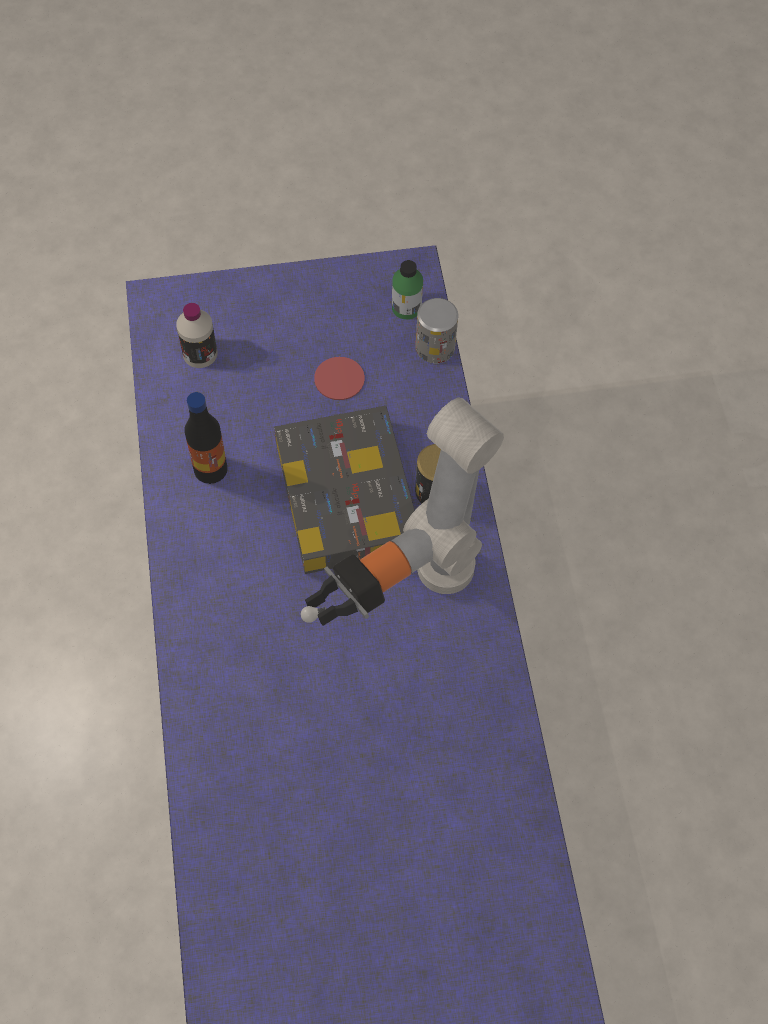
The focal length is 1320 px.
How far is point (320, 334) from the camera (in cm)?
248.5
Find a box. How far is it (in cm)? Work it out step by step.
Location: (343, 485)
Edges: (289, 500), (404, 474)
Size in pixels = sqrt((404 - 289)^2 + (500 - 474)^2) = 118 px
True size ≈ 20.4 cm
Distance = focal length * true size / size in pixels = 1320 * 20.4 / 118 = 228.2 cm
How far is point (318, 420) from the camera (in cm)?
233.1
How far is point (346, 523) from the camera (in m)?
2.239
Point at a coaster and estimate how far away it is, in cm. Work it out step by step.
Location: (339, 378)
Edges: (314, 378), (364, 378)
Size in pixels = 364 - 314 = 50 px
True size ≈ 9.2 cm
Distance = focal length * true size / size in pixels = 1320 * 9.2 / 50 = 242.9 cm
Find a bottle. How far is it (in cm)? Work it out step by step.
Location: (407, 290)
Edges: (392, 290), (422, 290)
Size in pixels = 422 - 392 = 30 px
True size ≈ 5.5 cm
Distance = focal length * true size / size in pixels = 1320 * 5.5 / 30 = 242.0 cm
